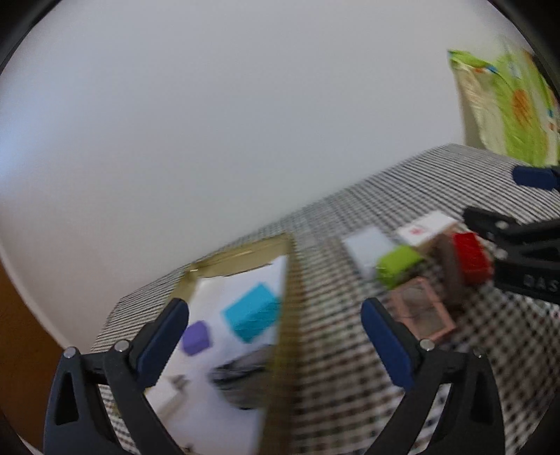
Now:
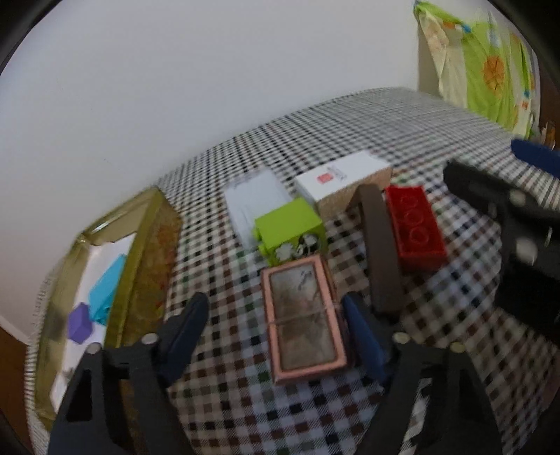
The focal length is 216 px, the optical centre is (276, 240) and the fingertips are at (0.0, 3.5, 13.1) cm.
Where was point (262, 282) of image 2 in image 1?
[389, 297]
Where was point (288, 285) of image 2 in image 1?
[410, 295]
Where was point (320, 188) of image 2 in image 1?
[415, 237]
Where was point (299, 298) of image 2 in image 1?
[417, 301]
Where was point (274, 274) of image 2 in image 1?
[401, 290]
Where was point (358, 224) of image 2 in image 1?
[438, 260]
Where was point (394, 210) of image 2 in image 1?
[460, 248]
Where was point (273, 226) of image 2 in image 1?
[393, 262]
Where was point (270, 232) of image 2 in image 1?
[391, 265]
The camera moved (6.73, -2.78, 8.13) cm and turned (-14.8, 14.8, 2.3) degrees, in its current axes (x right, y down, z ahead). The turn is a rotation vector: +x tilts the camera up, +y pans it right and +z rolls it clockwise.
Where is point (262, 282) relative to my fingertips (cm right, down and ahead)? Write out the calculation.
In image 1: (389, 297)
Lens distortion: too large to triangulate
Depth ≈ 13.3 cm
Right of the camera = (x - centre x) · depth / focal length = (262 - 276) · 13.3 / 216 = -0.9 cm
Down from the camera = (y - centre y) · depth / focal length = (282 - 240) · 13.3 / 216 = 2.6 cm
From the fingertips = (right, down, depth) - fingertips = (-0.9, 2.6, 13.3) - (0.0, 3.5, 13.1) = (-0.9, -0.9, 0.2) cm
Would the fingertips close on that exact spot? yes
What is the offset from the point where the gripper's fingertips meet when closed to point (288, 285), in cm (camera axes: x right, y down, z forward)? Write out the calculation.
In image 1: (410, 295)
Lens distortion: too large to triangulate
Depth ≈ 12.6 cm
Right of the camera = (x - centre x) · depth / focal length = (288 - 276) · 12.6 / 216 = 0.7 cm
Down from the camera = (y - centre y) · depth / focal length = (285 - 240) · 12.6 / 216 = 2.6 cm
From the fingertips = (right, down, depth) - fingertips = (0.7, 2.6, 12.6) - (0.0, 3.5, 13.1) = (0.7, -0.9, -0.5) cm
Would the fingertips close on that exact spot? yes
